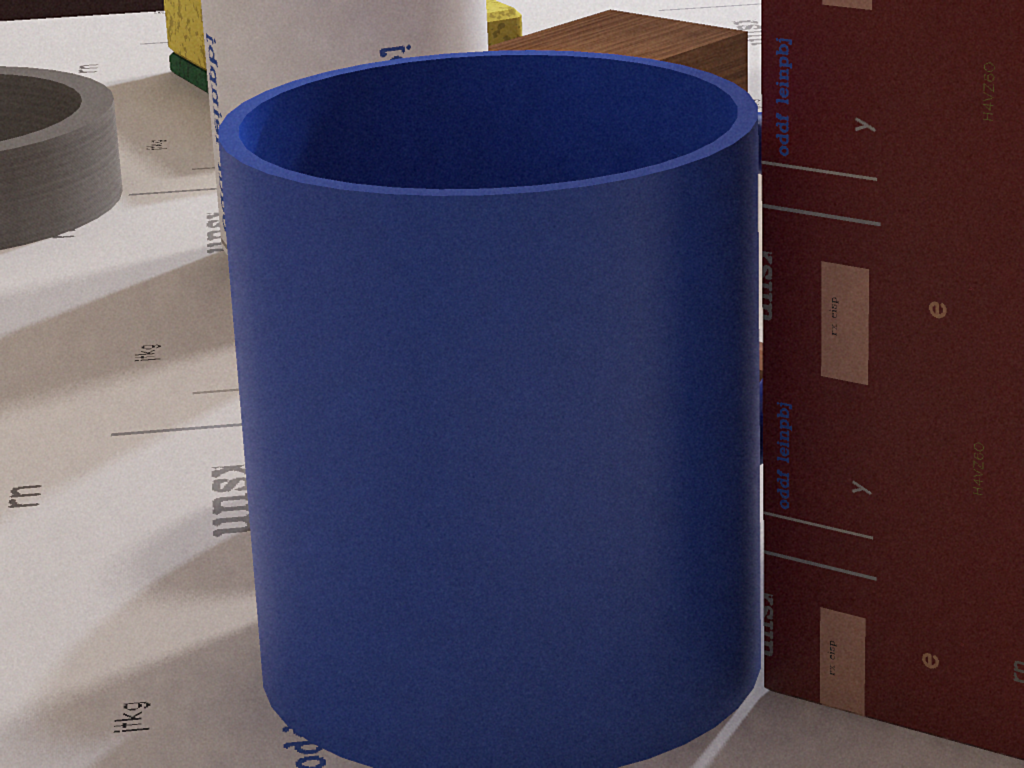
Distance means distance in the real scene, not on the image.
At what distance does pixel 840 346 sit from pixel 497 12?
352mm

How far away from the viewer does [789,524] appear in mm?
390

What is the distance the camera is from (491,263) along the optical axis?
1.152 feet

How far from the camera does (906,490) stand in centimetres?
37.6

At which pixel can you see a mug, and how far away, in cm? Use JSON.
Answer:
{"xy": [500, 404], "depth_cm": 35.9}

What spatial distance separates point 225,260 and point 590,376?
0.264 m

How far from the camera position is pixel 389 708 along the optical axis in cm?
38.0

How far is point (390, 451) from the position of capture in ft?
1.195

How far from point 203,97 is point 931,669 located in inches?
16.38

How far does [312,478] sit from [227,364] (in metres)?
0.176

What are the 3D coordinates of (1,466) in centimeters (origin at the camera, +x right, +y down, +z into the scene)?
(-9.7, 1.6, 49.9)

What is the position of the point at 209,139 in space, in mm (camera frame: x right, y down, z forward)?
(-82, -66, 709)

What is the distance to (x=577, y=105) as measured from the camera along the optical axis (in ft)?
1.374

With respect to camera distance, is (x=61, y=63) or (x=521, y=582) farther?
(x=61, y=63)

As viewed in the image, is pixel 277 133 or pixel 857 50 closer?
pixel 857 50

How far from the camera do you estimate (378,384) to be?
36.1 cm

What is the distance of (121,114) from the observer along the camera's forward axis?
737 mm

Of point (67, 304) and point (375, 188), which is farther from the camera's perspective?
point (67, 304)
